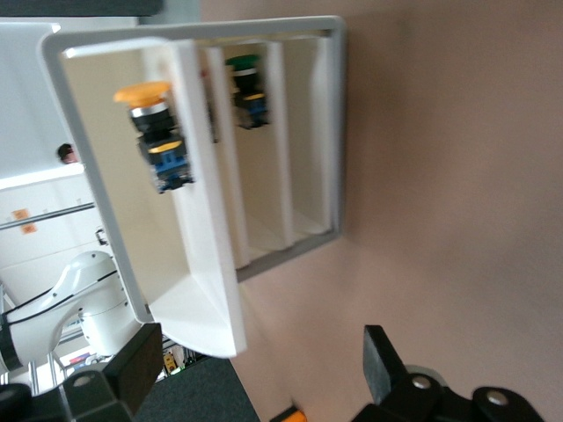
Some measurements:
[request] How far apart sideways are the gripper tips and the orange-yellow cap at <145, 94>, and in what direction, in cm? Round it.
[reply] Left: 9 centimeters
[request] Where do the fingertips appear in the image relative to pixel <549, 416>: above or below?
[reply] Above
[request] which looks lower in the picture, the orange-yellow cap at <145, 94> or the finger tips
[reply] The finger tips
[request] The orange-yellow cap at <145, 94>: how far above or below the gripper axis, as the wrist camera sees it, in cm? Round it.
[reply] Up: 14 centimeters
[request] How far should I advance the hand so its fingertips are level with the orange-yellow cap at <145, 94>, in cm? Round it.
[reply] ~10 centimeters
